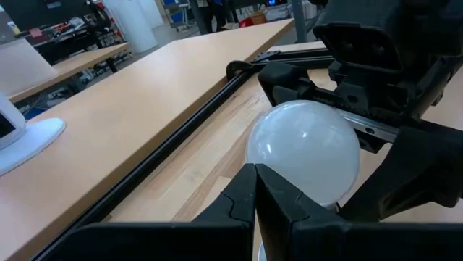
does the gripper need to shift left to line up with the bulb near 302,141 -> no
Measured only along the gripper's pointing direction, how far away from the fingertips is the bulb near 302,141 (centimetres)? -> 1.8 centimetres
